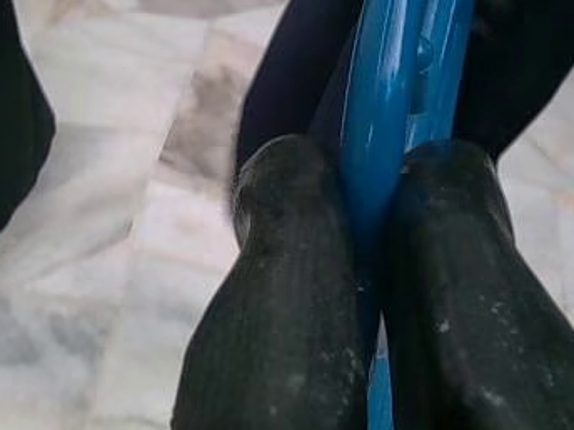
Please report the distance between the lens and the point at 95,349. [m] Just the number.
0.866
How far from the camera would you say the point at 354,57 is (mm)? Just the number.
88
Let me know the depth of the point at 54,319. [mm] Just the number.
888
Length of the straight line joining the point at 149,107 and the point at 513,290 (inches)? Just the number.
42.7
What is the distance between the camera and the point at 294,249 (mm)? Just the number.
68
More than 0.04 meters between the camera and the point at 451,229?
Yes
